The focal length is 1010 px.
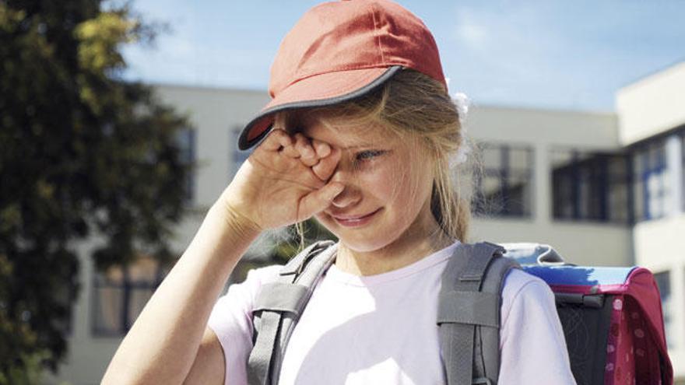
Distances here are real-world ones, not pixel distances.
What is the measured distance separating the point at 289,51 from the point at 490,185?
78.4ft

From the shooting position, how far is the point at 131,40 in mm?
14570

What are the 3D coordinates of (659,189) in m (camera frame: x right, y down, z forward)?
(7.80, -0.08, 24.84)

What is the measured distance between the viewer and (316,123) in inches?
69.3

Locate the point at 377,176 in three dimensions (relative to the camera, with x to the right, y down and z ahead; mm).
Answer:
(60, -28, 1762)

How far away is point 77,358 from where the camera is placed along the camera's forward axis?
76.1ft

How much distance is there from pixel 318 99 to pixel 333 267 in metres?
0.44

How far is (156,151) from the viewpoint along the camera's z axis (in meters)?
15.2

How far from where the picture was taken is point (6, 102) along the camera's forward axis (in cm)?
1394

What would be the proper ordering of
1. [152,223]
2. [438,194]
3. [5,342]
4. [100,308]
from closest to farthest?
[438,194] < [5,342] < [152,223] < [100,308]

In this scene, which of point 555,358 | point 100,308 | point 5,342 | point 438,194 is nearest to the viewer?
point 555,358

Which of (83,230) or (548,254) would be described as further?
(83,230)

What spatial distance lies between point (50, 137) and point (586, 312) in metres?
13.3

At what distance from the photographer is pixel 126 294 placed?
24.3 meters

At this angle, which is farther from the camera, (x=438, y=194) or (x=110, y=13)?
(x=110, y=13)

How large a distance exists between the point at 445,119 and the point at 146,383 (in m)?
0.72

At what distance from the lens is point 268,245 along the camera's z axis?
2.26 metres

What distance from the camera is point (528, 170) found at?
26016 millimetres

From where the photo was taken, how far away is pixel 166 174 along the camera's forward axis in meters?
15.0

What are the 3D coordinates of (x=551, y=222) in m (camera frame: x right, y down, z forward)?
(5.35, 0.76, 25.86)

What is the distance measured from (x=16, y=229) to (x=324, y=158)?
1298 cm

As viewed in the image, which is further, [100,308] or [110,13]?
[100,308]

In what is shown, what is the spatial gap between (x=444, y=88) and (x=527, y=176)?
24609 mm
